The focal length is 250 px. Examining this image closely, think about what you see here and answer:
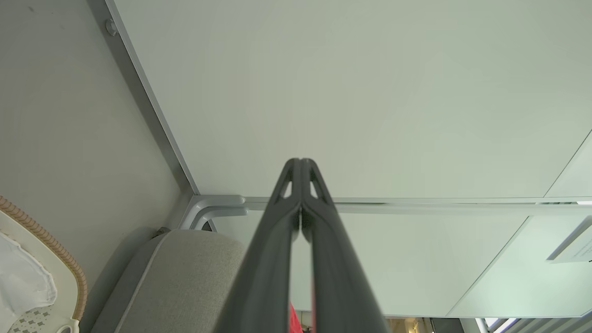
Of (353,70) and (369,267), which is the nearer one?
(353,70)

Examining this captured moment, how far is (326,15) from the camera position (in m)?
0.546

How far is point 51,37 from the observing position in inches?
20.14

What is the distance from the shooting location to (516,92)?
617 millimetres

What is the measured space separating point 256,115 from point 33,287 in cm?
56.3

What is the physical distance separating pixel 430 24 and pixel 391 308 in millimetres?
1332

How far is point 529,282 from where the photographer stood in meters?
1.090

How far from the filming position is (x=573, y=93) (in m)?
0.606

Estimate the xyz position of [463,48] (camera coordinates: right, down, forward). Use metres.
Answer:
(0.378, -0.266, 0.567)

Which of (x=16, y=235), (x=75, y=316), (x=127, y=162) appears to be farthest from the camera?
(x=127, y=162)

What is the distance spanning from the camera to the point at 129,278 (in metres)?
0.614

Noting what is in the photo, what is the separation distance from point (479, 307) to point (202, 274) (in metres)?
1.427

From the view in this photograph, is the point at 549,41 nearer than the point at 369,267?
Yes

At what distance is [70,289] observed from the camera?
0.384 meters

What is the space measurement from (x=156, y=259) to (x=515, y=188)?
1101mm

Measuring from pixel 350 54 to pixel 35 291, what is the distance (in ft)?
2.430

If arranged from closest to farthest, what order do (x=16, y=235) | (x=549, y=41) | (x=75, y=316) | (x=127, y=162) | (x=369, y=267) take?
1. (x=16, y=235)
2. (x=75, y=316)
3. (x=549, y=41)
4. (x=127, y=162)
5. (x=369, y=267)

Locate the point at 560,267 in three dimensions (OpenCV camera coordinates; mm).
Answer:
(1125, 427, 1014)

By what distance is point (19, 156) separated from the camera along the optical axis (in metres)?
0.439

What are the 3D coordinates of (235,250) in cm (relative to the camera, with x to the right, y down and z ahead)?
(-16.4, 22.8, 68.1)

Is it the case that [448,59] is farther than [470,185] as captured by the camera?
No

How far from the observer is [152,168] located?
0.826m

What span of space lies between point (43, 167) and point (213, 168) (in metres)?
0.421
